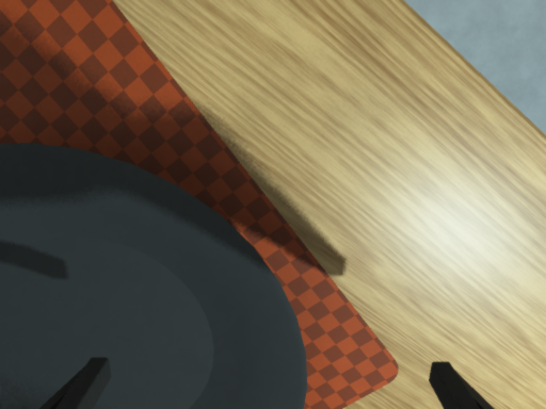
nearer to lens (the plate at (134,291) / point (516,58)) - The plate at (134,291).
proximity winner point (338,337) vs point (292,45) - Point (292,45).
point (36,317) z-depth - 6.4 in.
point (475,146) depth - 5.6 in.
